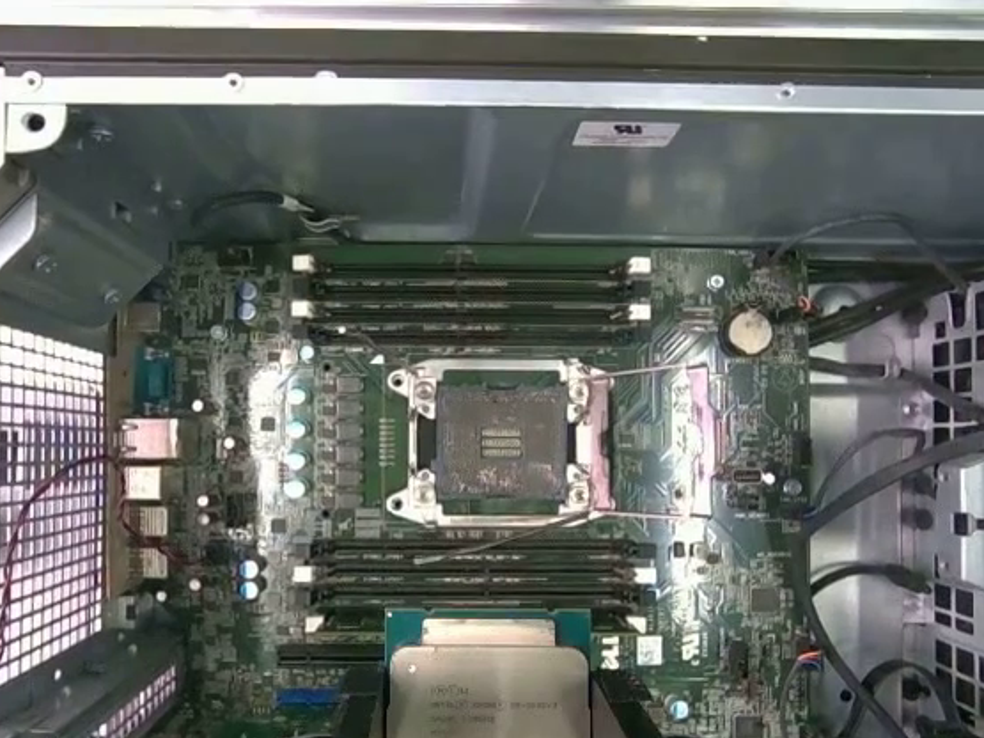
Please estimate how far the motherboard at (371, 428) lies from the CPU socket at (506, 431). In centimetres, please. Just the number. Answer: 6.1
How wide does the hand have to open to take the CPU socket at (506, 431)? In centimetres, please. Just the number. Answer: 8.8
